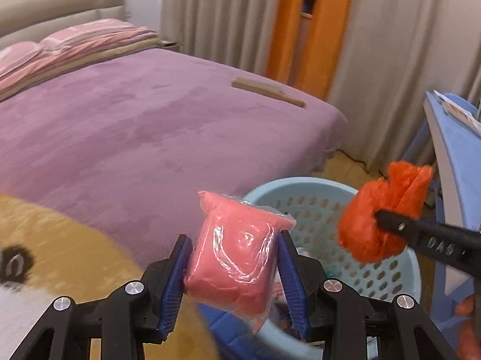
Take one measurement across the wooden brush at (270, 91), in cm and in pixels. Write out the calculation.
Real size ~ 33.7 cm
Edges: (233, 80), (305, 102)
Apparent size = sqrt((305 - 233)**2 + (102 - 80)**2) = 75 px
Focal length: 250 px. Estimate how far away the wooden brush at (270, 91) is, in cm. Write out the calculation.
Distance from the camera = focal length * real size / apparent size = 250 * 33.7 / 75 = 112.3 cm
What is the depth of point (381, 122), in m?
1.462
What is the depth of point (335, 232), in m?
0.401
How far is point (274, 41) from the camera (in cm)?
163.2
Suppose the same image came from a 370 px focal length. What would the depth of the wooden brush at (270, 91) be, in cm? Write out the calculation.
Distance from the camera = focal length * real size / apparent size = 370 * 33.7 / 75 = 166.3 cm
